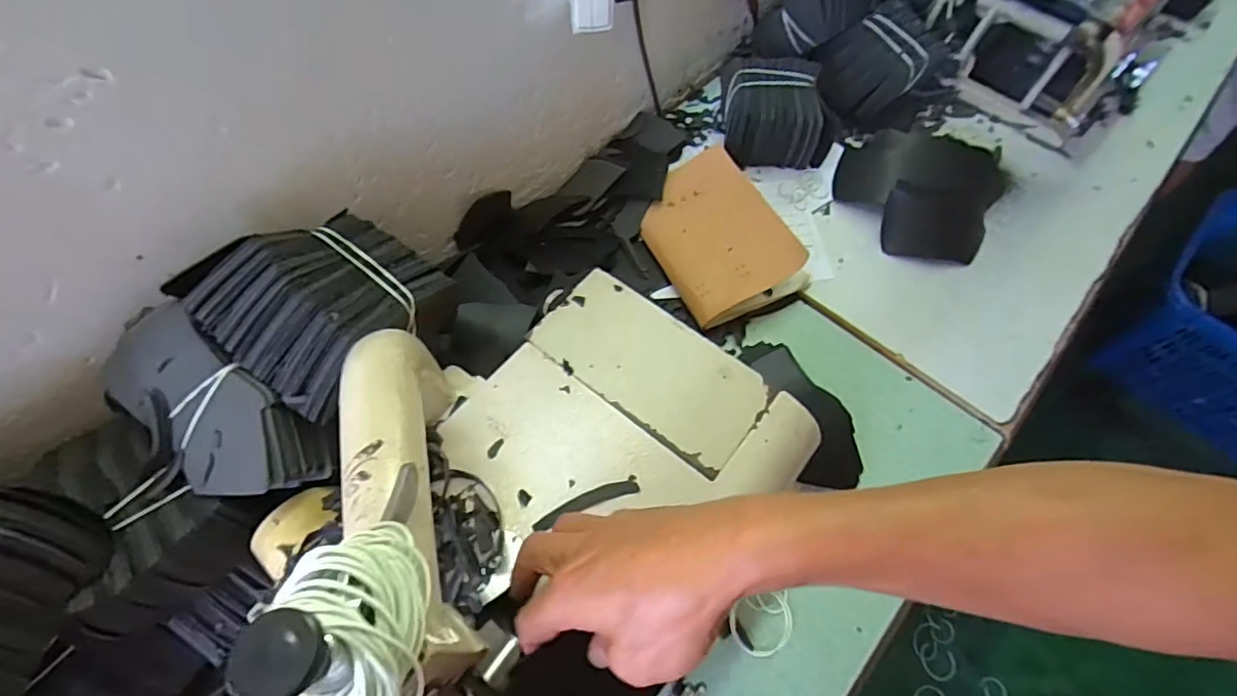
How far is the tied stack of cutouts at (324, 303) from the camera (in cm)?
40.3
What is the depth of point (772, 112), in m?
0.687
